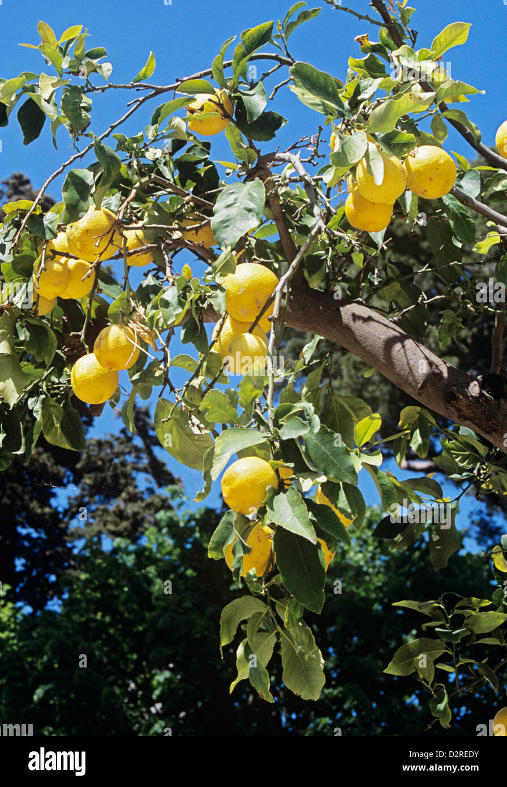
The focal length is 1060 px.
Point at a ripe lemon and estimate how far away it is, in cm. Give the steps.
Position in the image: (250, 293)
Edge pixels: (250, 262), (250, 324)
Apparent span = 324 - 262 = 62 px
Physical span ≈ 8.6 cm
Depth = focal length × physical span / apparent span = 1060 × 8.6 / 62 = 147.0 cm
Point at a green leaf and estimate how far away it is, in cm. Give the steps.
Position in the image: (300, 568)
Edge pixels: (282, 527), (319, 611)
Apparent span = √((319 - 282)² + (611 - 527)²) = 92 px
Physical span ≈ 10.0 cm
Depth = focal length × physical span / apparent span = 1060 × 10.0 / 92 = 115.2 cm
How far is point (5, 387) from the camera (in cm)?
154.4
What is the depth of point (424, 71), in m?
1.46
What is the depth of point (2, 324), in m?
1.58
